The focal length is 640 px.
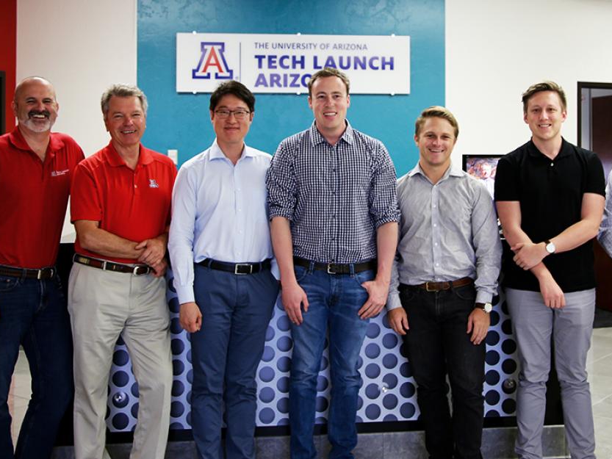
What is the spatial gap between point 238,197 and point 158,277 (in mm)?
481

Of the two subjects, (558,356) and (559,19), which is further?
(559,19)

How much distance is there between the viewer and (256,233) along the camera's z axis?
2.66 metres

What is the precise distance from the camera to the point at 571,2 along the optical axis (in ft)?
19.9

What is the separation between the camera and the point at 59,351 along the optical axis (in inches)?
108

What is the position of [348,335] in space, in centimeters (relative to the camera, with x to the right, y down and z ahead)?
(18, 45, 269)

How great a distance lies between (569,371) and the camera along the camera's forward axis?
2.67 m

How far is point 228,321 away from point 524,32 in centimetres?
475

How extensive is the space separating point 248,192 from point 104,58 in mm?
3734

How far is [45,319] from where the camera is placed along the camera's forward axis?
273cm

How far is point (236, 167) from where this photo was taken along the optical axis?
270 centimetres

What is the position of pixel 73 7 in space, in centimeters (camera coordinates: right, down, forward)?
(-206, -197, 577)

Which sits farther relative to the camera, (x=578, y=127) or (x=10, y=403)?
(x=578, y=127)

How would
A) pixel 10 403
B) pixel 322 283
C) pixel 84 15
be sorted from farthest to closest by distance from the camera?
1. pixel 84 15
2. pixel 10 403
3. pixel 322 283

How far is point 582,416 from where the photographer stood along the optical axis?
8.79 feet

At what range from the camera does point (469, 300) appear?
2.69 meters

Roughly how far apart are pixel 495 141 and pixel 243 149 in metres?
3.91

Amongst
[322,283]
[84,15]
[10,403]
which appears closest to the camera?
[322,283]

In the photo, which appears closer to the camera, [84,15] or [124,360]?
[124,360]

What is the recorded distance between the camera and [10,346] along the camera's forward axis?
267cm

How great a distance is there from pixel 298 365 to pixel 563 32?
4.91 metres

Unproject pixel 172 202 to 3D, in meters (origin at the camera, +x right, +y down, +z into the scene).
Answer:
(-0.56, -0.11, 2.71)

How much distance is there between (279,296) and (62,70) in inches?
157
